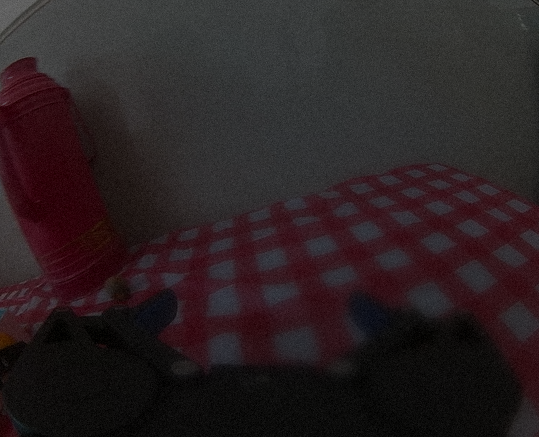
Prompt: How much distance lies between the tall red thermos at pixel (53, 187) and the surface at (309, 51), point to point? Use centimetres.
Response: Roughly 41.7 centimeters.

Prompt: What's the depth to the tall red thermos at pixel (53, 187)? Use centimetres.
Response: Roughly 24.9 centimeters.

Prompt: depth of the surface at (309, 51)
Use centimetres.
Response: Roughly 35.7 centimeters.

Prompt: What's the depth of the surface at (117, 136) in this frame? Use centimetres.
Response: Roughly 36.6 centimeters.

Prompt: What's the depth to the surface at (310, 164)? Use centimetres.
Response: Roughly 42.6 centimeters.

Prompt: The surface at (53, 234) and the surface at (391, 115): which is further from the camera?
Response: The surface at (391, 115).

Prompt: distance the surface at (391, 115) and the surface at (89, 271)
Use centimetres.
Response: Roughly 53.7 centimeters.

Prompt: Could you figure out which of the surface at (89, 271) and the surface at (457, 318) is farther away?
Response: The surface at (89, 271).

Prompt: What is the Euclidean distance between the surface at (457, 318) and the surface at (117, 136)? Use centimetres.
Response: Roughly 46.2 centimeters.

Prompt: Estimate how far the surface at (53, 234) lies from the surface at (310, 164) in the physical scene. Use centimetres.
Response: Roughly 39.9 centimeters.

